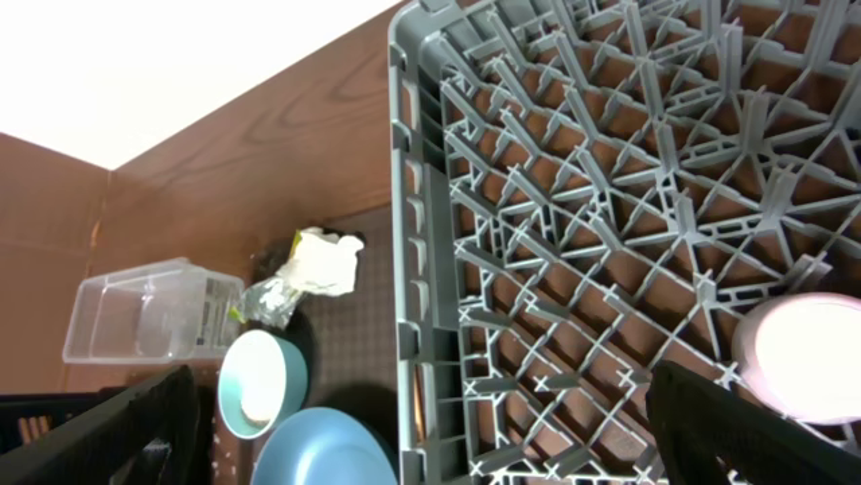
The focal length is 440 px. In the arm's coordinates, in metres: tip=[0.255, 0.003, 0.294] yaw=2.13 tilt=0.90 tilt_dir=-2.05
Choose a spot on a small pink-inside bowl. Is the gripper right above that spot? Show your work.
Small pink-inside bowl: pixel (797, 338)
Spot straight below the gripper: (635, 387)
Offset right in the picture ≈ 0.091 m
Offset up in the picture ≈ 0.025 m
Picture right, in the arm's axes = (cos(yaw), sin(yaw)) = (cos(2.13), sin(2.13)) = (-0.531, 0.848)
Picture up, in the arm's axes = (-sin(yaw), cos(yaw)) = (-0.848, -0.531)
Move = offset right × picture right + offset up × picture up = 0.091 × (-0.531, 0.848) + 0.025 × (-0.848, -0.531) = (-0.070, 0.064) m
New position = tip + move = (0.255, 0.003) + (-0.070, 0.064) = (0.185, 0.067) m
Distance to move = √((-0.070)² + 0.064²) = 0.095 m
Lined up (within 0.02 m)? 0.095 ≥ 0.02, so no
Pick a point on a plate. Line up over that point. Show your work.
Plate: pixel (320, 450)
Spot straight below the gripper: (635, 387)
Offset right in the picture ≈ -0.322 m
Offset up in the picture ≈ -0.069 m
Picture right, in the arm's axes = (cos(yaw), sin(yaw)) = (cos(2.13), sin(2.13)) = (-0.531, 0.848)
Picture up, in the arm's axes = (-sin(yaw), cos(yaw)) = (-0.848, -0.531)
Move = offset right × picture right + offset up × picture up = -0.322 × (-0.531, 0.848) + (-0.069) × (-0.848, -0.531) = (0.229, -0.236) m
New position = tip + move = (0.255, 0.003) + (0.229, -0.236) = (0.484, -0.233) m
Distance to move = √(0.229² + (-0.236)²) = 0.329 m
Already lined up (within 0.02 m)? 0.329 ≥ 0.02, so no
